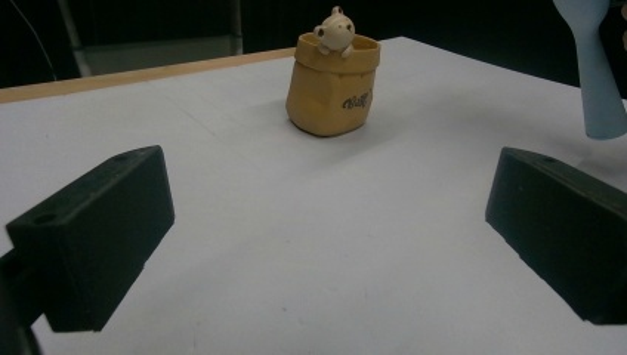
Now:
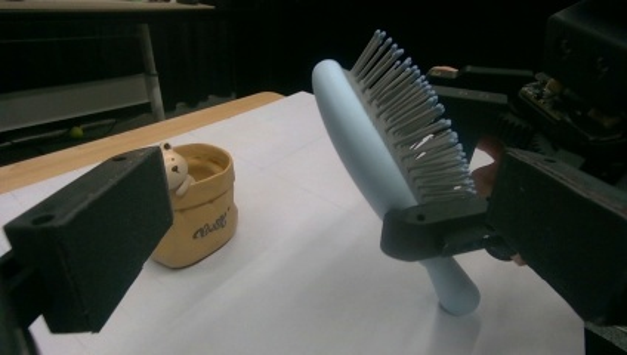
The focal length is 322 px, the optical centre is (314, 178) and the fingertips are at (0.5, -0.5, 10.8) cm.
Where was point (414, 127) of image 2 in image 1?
out of view
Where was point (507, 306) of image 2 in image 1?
out of view
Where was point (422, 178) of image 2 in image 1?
out of view
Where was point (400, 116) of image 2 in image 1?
out of view
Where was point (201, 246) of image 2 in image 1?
[346, 118]
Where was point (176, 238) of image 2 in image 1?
[329, 103]
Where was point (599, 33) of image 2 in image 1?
out of view
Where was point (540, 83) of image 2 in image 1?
out of view
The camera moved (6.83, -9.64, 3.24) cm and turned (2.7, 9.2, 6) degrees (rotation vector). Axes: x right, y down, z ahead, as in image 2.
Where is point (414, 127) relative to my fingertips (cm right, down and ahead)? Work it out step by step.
In image 1: out of view, so can't triangulate
Depth by eye ≈ 12.6 cm
Right of the camera = (x - centre x) * depth / focal length = (414 - 314) * 12.6 / 322 = 3.9 cm
Down from the camera = (y - centre y) * depth / focal length = (127 - 178) * 12.6 / 322 = -2.0 cm
Offset = (right, down, depth) - fingertips = (3.9, -2.0, 12.6) - (0.5, -0.5, 10.8) = (3.4, -1.5, 1.8) cm
Would closing now pinch that exact spot? no
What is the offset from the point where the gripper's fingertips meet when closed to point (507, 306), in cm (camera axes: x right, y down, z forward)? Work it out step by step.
In image 1: out of view, so can't triangulate
Depth by eye ≈ 26.4 cm
Right of the camera ≈ 16.1 cm
Down from the camera ≈ 10.7 cm
Offset = (right, down, depth) - fingertips = (16.1, 10.7, 26.4) - (0.5, -0.5, 10.8) = (15.6, 11.2, 15.6) cm
Would closing now pinch that exact spot? no
